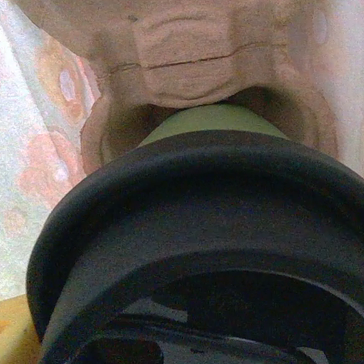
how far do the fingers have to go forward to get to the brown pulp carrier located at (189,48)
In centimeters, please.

6.9 cm

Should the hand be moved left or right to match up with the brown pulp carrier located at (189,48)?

left

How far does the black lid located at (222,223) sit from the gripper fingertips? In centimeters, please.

4.9 cm

